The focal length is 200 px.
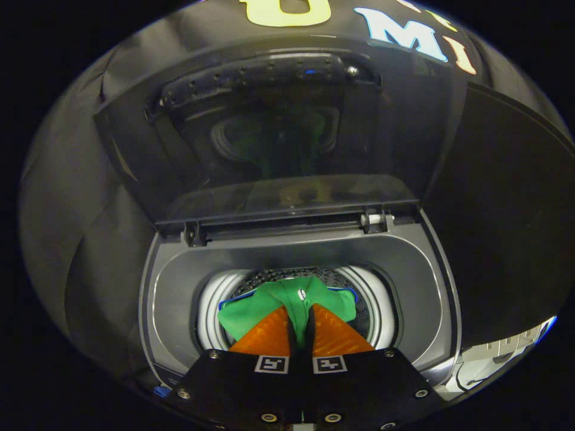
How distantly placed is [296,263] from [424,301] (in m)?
0.168

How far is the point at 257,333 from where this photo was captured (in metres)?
0.090

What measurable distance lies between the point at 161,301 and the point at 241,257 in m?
0.130

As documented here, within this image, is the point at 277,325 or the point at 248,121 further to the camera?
the point at 248,121

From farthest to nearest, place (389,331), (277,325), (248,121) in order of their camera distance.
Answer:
1. (389,331)
2. (248,121)
3. (277,325)

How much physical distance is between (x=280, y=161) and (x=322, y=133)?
5.3cm

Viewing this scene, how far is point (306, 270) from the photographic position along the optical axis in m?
0.259

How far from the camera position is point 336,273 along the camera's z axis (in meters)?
0.254

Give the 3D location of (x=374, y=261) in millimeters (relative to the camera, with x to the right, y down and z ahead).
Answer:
(114, 70, 235)

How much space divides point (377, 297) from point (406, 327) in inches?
2.63

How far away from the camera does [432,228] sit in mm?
177

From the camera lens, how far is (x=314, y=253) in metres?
0.227

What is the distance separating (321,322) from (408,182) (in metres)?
0.190

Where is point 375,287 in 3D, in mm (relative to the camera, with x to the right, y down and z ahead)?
(117, 111, 228)

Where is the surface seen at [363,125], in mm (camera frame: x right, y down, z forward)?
(67, -95, 150)

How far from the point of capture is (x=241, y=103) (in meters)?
0.135

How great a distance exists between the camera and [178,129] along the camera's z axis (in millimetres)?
148

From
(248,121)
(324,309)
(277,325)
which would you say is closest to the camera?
(277,325)

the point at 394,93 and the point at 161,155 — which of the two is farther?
the point at 161,155

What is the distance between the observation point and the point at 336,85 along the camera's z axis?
11.9 centimetres

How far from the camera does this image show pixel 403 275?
0.648 ft

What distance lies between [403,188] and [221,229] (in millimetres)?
227

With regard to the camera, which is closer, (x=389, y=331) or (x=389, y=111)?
(x=389, y=111)
